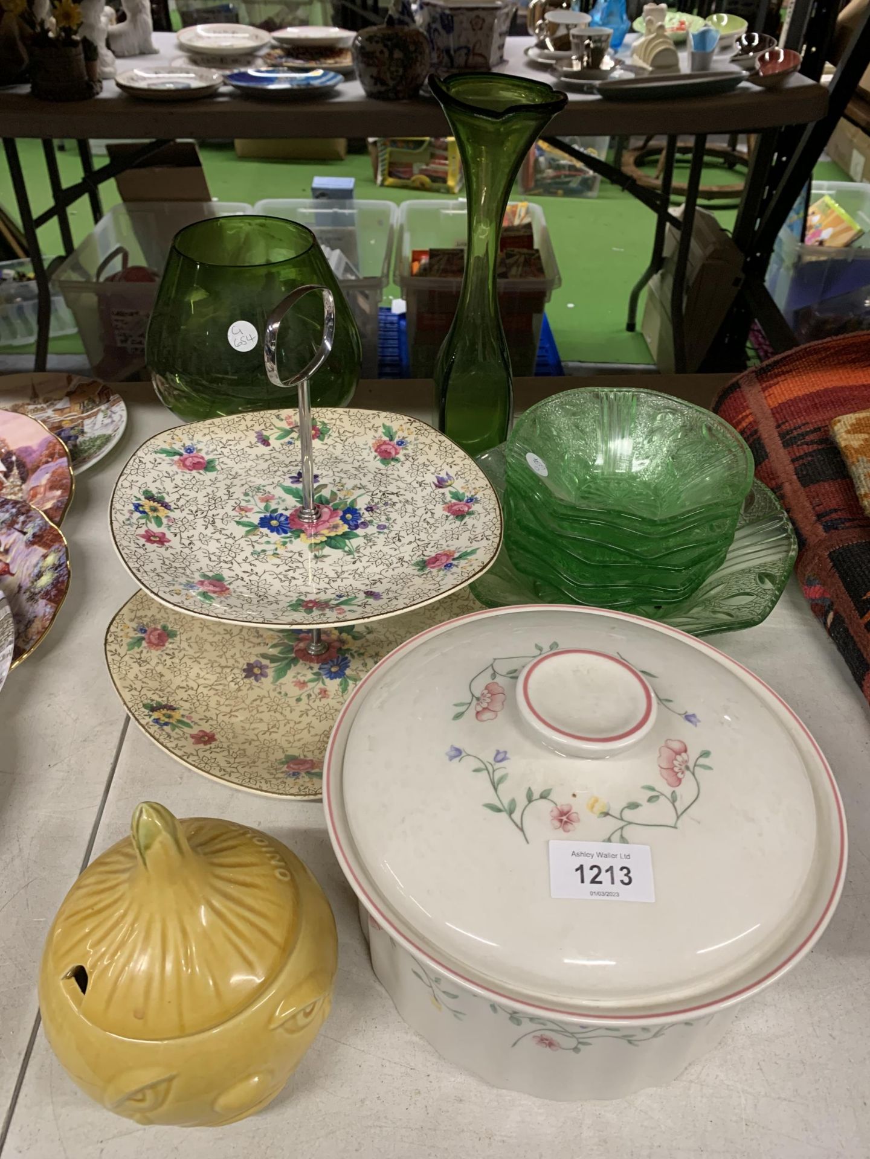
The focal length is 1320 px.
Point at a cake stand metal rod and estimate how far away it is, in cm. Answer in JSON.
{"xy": [302, 407], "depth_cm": 72.2}
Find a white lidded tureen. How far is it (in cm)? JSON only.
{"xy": [579, 842], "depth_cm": 56.3}
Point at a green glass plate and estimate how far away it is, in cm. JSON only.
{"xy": [717, 591], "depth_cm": 79.6}
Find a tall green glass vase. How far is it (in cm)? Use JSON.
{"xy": [489, 181], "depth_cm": 80.7}
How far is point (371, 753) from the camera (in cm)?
60.3
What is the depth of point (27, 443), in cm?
91.4
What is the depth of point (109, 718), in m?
0.78
